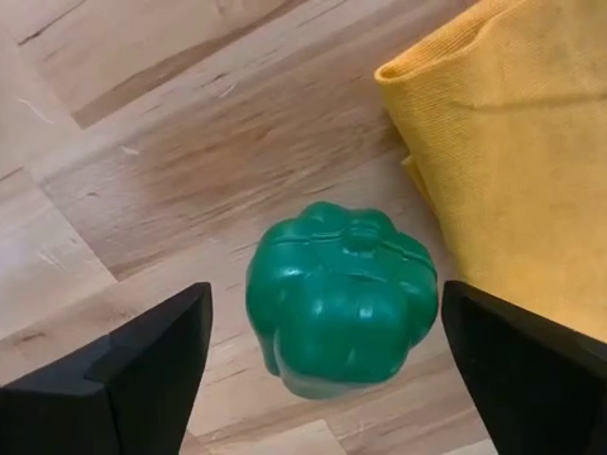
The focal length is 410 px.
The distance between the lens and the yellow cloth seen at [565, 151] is 0.103 metres.
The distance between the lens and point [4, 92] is 0.105 metres.
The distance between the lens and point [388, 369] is 0.089 metres.
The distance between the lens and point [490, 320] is 0.085 metres.
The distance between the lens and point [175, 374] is 0.080 metres.
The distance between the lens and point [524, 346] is 0.075 metres.
